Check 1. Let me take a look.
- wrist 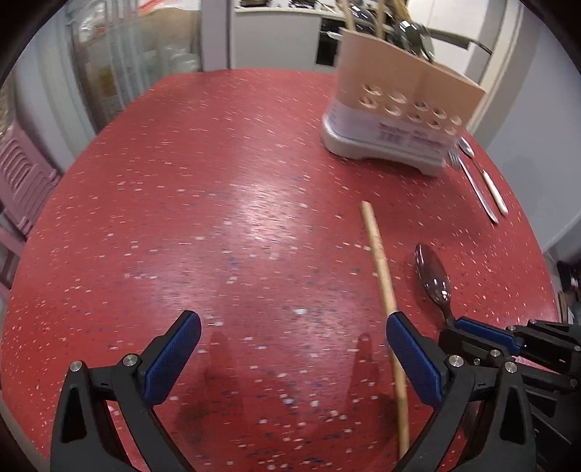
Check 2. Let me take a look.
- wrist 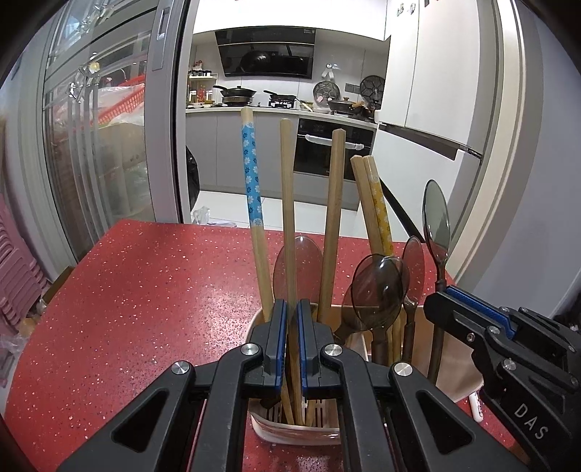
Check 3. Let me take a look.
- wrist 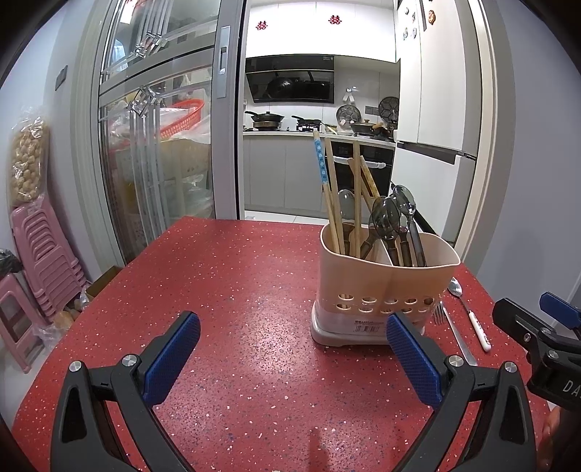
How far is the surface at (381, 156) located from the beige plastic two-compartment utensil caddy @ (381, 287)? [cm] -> 180.5
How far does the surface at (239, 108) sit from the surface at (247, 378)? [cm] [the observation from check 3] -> 57.8
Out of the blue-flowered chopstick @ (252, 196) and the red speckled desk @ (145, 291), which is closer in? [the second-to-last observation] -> blue-flowered chopstick
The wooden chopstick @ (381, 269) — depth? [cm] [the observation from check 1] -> 15.2
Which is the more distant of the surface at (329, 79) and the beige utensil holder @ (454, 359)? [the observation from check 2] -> surface at (329, 79)
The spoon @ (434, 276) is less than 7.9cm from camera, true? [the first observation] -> nope
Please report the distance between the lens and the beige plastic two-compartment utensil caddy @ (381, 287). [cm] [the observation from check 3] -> 20.2
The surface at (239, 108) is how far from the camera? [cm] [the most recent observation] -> 48.4
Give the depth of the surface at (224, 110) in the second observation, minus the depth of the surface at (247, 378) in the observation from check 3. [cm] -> 129.7
